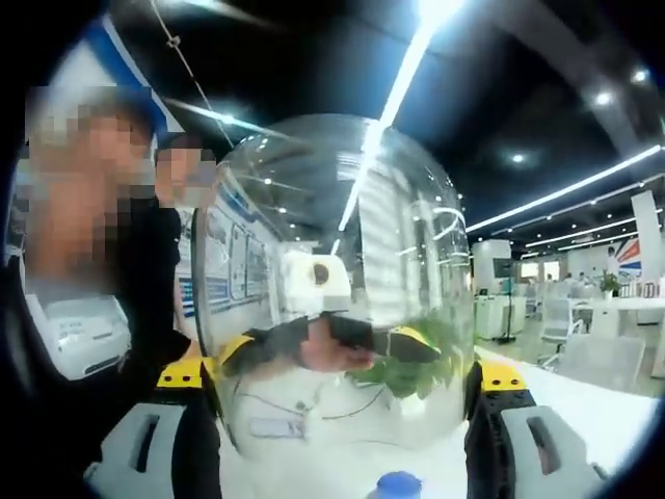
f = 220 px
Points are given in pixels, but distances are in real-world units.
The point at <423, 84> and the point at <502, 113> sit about 94 centimeters from each other.
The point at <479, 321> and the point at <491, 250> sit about 170 centimeters from each other.
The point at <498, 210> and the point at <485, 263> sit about 127 centimeters from each other.
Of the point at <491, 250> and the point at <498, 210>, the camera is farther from the point at <491, 250>.
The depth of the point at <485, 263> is 406 centimeters.
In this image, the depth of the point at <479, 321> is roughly 342 centimeters.
